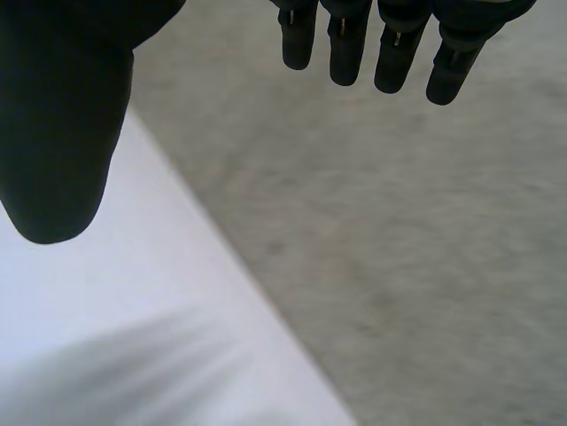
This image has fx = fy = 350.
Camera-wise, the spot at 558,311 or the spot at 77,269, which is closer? That's the spot at 77,269.
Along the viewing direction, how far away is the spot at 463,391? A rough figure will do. I'd say 52 cm.
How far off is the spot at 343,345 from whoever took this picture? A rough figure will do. 58 cm, roughly.
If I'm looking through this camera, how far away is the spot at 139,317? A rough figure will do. Roughly 33 cm.
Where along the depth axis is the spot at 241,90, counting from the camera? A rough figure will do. The depth is 69 cm.
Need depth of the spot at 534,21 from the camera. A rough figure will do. Depth: 54 cm.
